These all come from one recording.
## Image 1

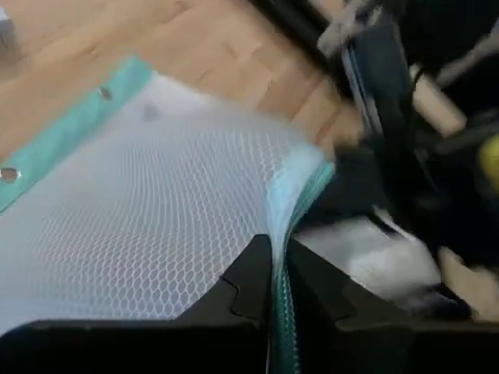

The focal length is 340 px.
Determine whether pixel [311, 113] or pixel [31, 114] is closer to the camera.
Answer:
pixel [31, 114]
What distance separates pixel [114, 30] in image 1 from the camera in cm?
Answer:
approximately 33.4 centimetres
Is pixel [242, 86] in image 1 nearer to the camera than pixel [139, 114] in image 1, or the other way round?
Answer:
pixel [139, 114] in image 1
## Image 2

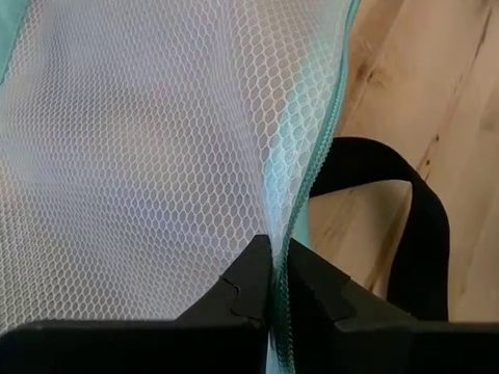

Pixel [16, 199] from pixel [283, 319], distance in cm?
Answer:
approximately 18.7 centimetres
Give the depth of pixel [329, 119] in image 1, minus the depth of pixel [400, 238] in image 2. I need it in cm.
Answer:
15.4 centimetres
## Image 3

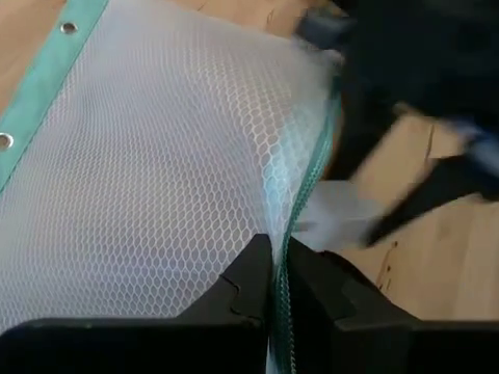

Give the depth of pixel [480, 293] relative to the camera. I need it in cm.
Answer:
approximately 35.1 centimetres
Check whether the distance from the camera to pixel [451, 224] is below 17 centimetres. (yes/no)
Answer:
no
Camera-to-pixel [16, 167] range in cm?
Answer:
approximately 21.4 centimetres
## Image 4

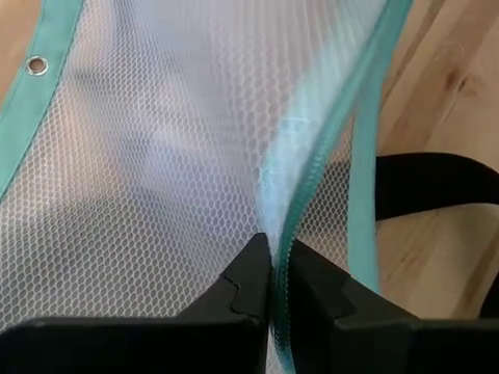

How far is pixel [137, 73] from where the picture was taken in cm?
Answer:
approximately 21.2 centimetres
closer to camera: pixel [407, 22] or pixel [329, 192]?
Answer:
pixel [329, 192]
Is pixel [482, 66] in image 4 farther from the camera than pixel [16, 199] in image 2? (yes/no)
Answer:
yes
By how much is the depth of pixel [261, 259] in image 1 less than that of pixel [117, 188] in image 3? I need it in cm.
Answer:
12.2 centimetres
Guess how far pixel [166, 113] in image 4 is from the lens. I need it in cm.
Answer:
approximately 20.4 centimetres
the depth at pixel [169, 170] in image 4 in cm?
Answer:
approximately 19.7 centimetres
